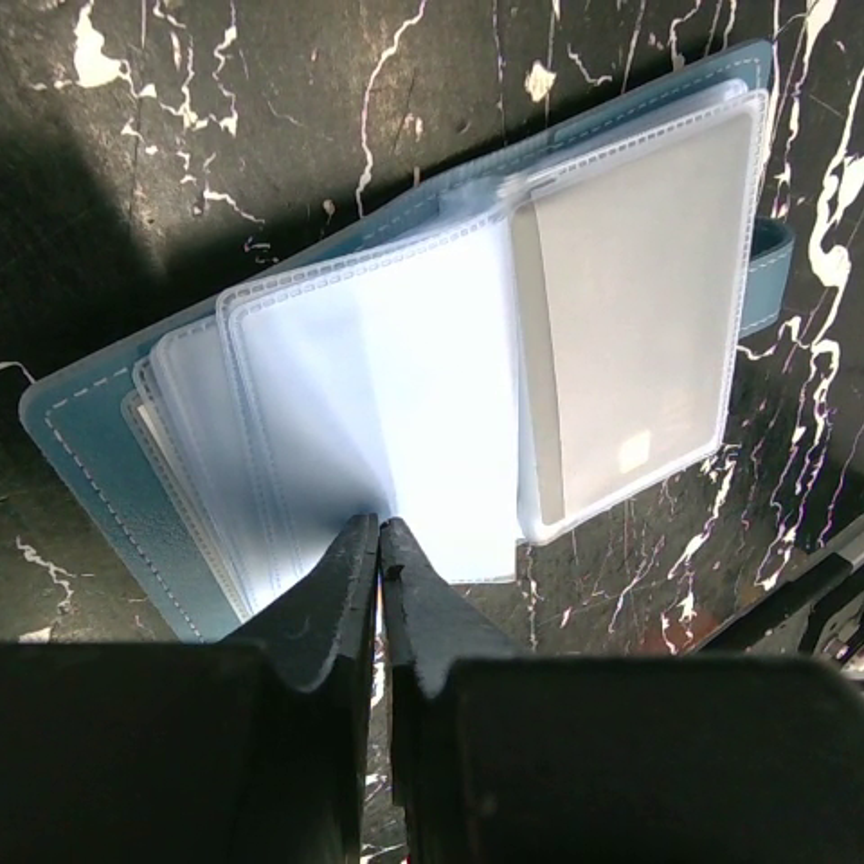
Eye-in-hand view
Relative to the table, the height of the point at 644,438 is 16 mm.
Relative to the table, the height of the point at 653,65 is 0 mm.
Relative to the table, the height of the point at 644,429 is 17 mm.
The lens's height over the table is 106 mm.
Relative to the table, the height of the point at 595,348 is 15 mm.
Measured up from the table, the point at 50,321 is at 0 mm.
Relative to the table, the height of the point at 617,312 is 16 mm.
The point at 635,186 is 15 mm above the table.
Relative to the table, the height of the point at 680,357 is 18 mm.
